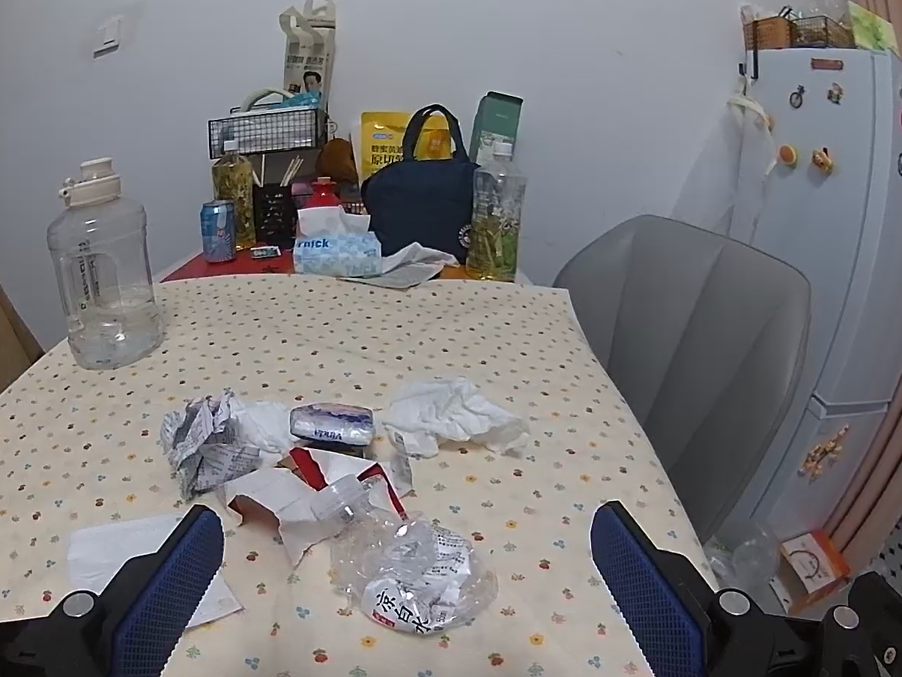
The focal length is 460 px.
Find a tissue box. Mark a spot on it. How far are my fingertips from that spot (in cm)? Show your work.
Where the fingertips would meet: at (402, 499), depth ≈ 13.1 cm
Tissue box: at (343, 256), depth ≈ 68.9 cm
Forward = object depth - fingertip depth = 68.9 - 13.1 = 55.8 cm
Right of the fingertips ≈ -9.2 cm
Down from the fingertips ≈ -22.4 cm
Distance = √(forward² + right² + down²) = √(55.8² + (-9.2)² + (-22.4)²) = 60.8 cm
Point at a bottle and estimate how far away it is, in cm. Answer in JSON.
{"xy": [97, 238], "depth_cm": 38.3}
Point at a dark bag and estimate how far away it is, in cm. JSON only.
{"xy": [413, 198], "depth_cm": 76.5}
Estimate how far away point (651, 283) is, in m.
0.696
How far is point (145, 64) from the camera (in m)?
0.869
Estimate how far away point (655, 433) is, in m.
0.687
